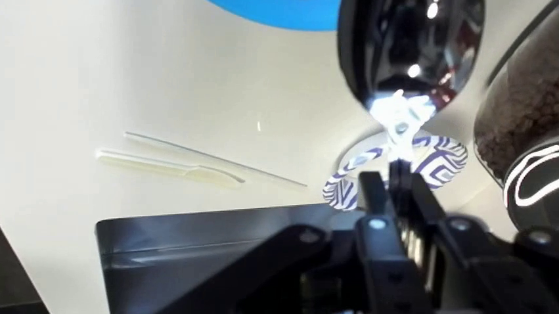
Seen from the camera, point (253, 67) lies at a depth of 35.8 cm.
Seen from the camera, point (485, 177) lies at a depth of 55.5 cm.
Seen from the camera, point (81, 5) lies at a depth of 28.3 cm.
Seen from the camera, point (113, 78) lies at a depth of 33.8 cm.
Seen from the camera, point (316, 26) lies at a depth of 23.0 cm.
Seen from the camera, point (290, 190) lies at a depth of 55.6 cm.
